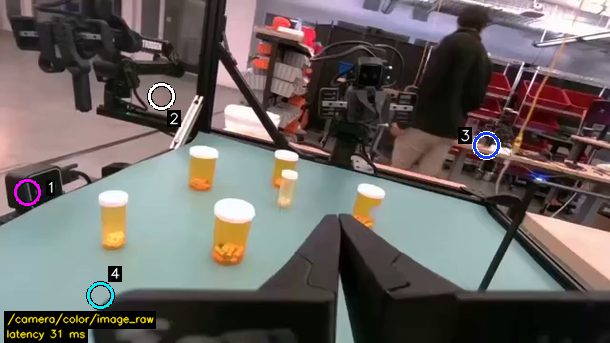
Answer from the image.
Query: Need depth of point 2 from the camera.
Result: In camera coordinates, point 2 has a depth of 3893 millimeters.
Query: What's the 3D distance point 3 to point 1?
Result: Measured in 3D, the distance from point 3 to point 1 is 2737 millimeters.
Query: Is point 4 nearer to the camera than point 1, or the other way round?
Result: Of point 1 and point 4, the one in front from the camera's view is point 4.
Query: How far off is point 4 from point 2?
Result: The segment joining point 2 and point 4 has a length of 4119 millimeters.
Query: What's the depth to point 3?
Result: Along the camera's viewing axis, point 3 is 2436 millimeters out.
